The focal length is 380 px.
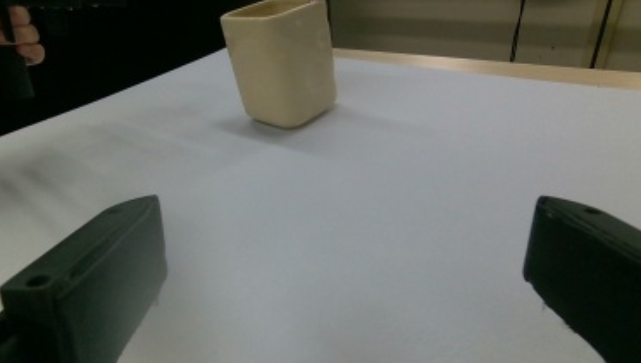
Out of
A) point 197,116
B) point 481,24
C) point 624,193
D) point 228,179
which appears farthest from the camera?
point 481,24

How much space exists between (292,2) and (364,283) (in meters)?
0.300

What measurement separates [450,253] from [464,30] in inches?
55.40

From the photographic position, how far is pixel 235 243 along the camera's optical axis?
250 millimetres

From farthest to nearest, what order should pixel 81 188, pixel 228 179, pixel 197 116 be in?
pixel 197 116 → pixel 81 188 → pixel 228 179

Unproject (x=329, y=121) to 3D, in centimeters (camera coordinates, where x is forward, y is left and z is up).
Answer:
(38.1, -0.9, 6.1)

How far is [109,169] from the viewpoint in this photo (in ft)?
1.197

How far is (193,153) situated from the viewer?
14.43 inches

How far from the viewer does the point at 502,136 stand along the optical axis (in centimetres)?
31.0

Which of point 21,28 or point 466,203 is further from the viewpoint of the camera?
point 21,28

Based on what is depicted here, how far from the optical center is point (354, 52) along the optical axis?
0.628m

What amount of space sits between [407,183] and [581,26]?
1.297m

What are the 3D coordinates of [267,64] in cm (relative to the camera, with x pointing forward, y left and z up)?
(33.6, 4.8, 10.6)

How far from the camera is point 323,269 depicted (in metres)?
0.221

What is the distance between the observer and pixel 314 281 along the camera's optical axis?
0.703 ft

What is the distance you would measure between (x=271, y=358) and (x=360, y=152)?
0.627ft

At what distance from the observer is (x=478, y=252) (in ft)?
0.705

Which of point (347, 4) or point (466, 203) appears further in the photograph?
point (347, 4)

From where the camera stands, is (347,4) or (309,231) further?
(347,4)

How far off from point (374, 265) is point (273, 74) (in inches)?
8.07

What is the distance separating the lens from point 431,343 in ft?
0.571

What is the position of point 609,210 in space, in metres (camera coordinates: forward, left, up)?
(0.226, -0.171, -0.017)

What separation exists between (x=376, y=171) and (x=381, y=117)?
0.302ft
